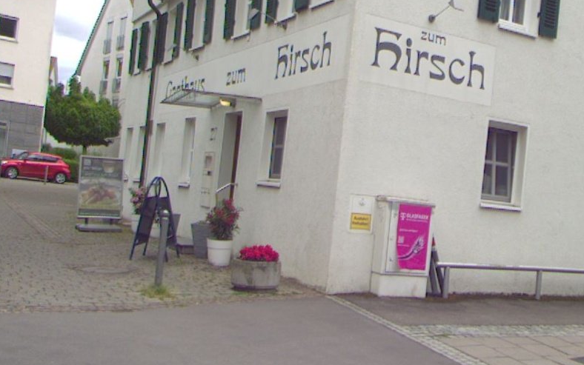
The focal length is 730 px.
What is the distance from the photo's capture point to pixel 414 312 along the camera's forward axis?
28.3 feet

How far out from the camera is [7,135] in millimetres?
43658

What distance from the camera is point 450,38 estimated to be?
998 centimetres

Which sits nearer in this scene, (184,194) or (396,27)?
(396,27)

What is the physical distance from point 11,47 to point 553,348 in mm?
41579

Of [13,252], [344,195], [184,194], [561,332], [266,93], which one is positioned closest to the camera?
[561,332]

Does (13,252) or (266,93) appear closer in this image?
(13,252)

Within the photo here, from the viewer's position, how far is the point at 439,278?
992 centimetres

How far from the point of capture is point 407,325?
25.7 ft

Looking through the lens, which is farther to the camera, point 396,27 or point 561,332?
point 396,27

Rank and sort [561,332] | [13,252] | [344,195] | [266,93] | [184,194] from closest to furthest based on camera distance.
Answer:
1. [561,332]
2. [344,195]
3. [13,252]
4. [266,93]
5. [184,194]

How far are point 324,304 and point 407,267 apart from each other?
147 centimetres

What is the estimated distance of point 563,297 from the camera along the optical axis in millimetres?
10823

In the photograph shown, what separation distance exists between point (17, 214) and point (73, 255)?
8.42m

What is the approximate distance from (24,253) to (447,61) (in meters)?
6.53

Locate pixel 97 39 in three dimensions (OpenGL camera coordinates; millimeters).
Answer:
(-14501, 10437, -58155)

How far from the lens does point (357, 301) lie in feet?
29.2

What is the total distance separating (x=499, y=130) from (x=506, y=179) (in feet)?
2.36

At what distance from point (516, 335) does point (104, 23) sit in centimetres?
5355

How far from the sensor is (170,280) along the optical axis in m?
9.65

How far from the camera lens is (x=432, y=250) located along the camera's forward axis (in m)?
9.61

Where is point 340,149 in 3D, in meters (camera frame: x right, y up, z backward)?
(0.65, 0.41, -9.42)

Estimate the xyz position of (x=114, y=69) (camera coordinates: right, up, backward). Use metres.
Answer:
(-12.44, 7.72, -54.56)
